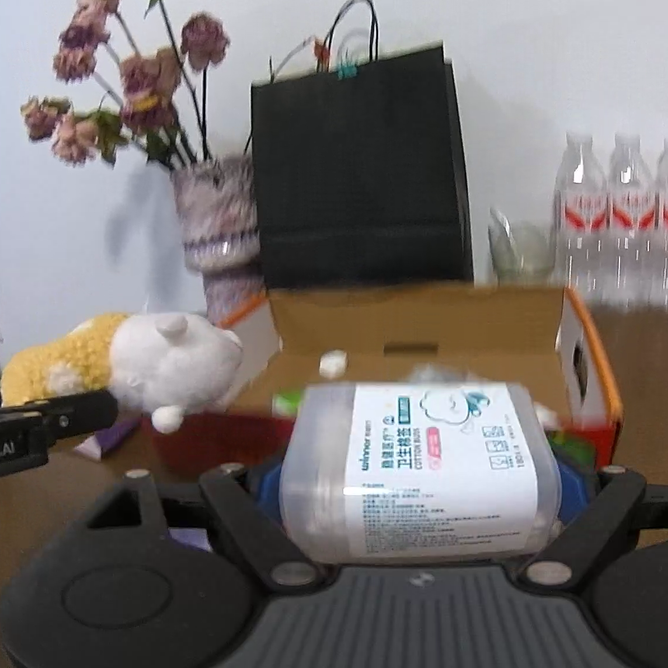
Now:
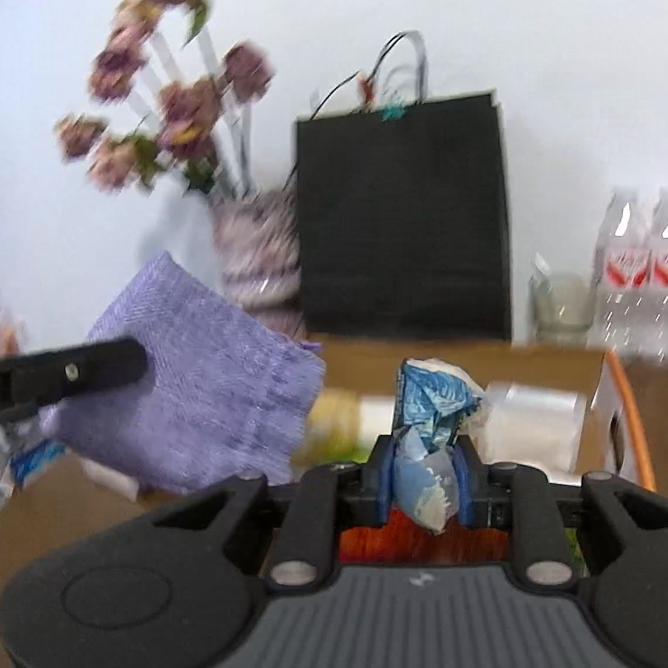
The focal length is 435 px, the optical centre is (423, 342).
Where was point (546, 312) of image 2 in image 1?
[506, 259]
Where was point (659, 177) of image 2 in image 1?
[614, 125]
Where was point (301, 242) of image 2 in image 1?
[258, 205]
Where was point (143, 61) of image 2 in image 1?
[105, 37]
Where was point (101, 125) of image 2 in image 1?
[64, 107]
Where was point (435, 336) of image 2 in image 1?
[395, 287]
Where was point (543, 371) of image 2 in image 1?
[503, 312]
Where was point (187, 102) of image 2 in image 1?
[147, 71]
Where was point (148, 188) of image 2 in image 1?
[110, 162]
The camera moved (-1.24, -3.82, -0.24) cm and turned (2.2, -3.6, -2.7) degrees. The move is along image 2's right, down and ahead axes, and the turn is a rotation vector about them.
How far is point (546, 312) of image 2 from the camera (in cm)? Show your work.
In image 1: (506, 259)
Lens distortion: small
With the camera's turn undone = (506, 259) rotated by (-2.2, 3.6, 2.7) degrees = (538, 280)
Shift in y = 280 − 312 = -32 px
Pixels from centre = 280 − 342 = -62 px
Depth = (focal length × move down − pixels from centre × move ahead) ÷ shift = (435 × (-3.82) − (-62) × (-0.24)) ÷ (-32) = (-1661.7 − 14.88) ÷ (-32) = -1676.58 ÷ (-32) = 52.4 cm
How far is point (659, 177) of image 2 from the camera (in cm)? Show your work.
In image 1: (614, 125)
Lens distortion: too large to triangulate
Depth ≈ 45.6 cm
